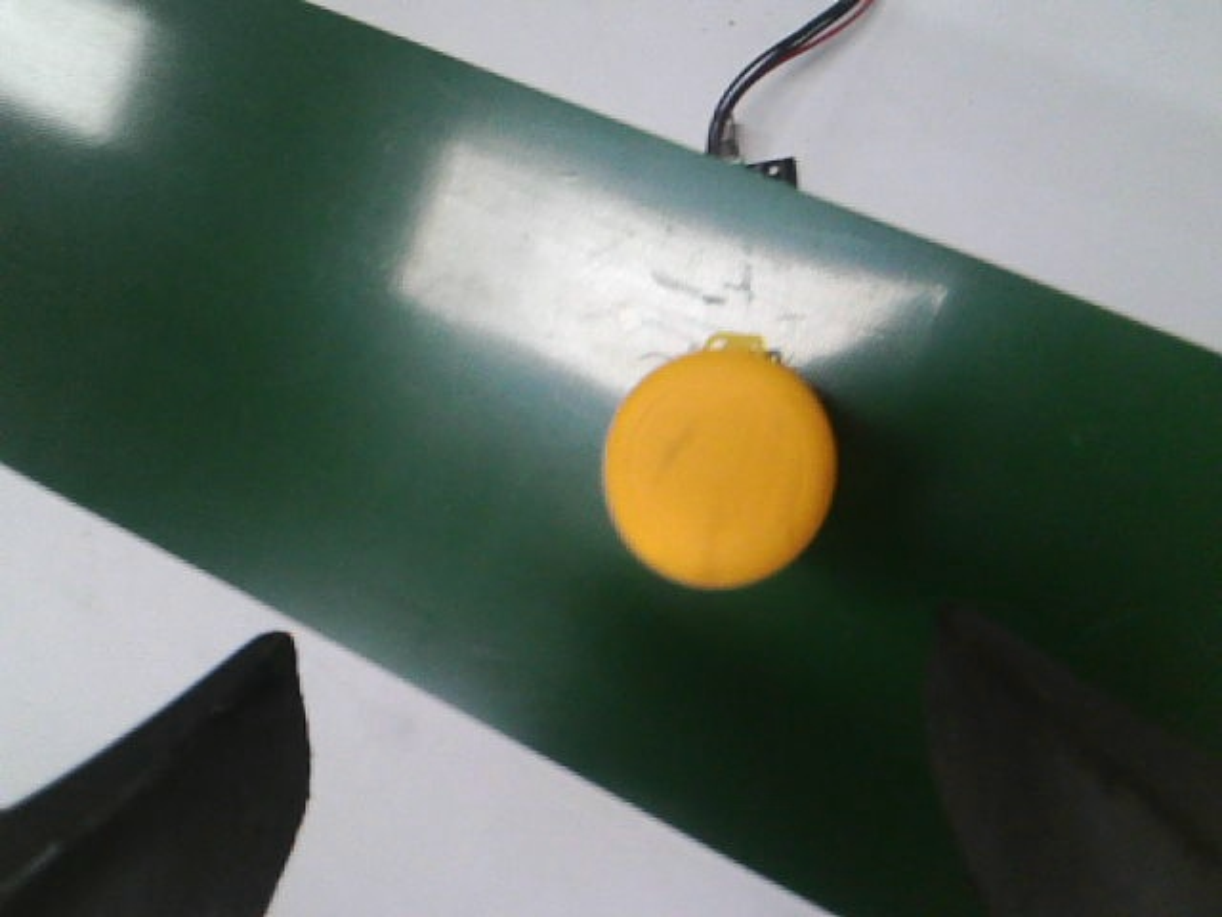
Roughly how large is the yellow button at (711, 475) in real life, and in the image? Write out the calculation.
Physical span ≈ 3.7 cm
Opposite edges: (634, 553), (804, 382)
Span in pixels = √((804 - 634)² + (553 - 382)²) = 241 px
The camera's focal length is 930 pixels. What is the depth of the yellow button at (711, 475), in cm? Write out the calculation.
Distance = focal length · physical span / span in pixels = 930 · 3.7 / 241 = 14.3 cm
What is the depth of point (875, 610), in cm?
20.8
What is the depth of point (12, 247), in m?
0.252
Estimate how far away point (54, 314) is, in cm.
25.1
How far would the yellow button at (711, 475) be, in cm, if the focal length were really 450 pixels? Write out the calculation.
Distance = focal length · physical span / span in pixels = 450 · 3.7 / 241 = 6.9 cm
